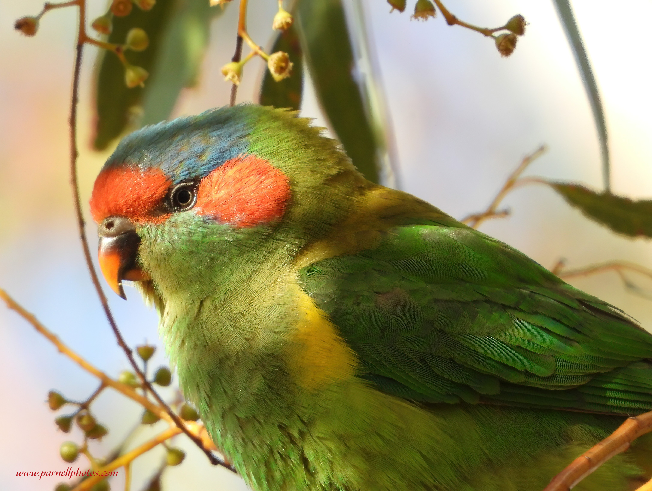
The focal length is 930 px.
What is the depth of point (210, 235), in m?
0.13
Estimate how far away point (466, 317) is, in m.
0.12
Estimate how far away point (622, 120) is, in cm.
18.4
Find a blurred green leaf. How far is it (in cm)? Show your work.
Position in the image: (287, 85)
Endpoints: (279, 107), (293, 25)
Size in the image = sqrt((293 - 279)^2 + (107 - 25)^2) = 83 px
True size: about 1.4 cm
Distance = focal length * true size / size in the image = 930 * 1.4 / 83 = 15.7 cm
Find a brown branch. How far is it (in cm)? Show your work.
Position in the image: (505, 190)
Endpoints: (472, 227), (546, 147)
Size in the image = sqrt((546 - 472)^2 + (227 - 147)^2) = 109 px
True size: about 1.9 cm
Distance = focal length * true size / size in the image = 930 * 1.9 / 109 = 16.2 cm
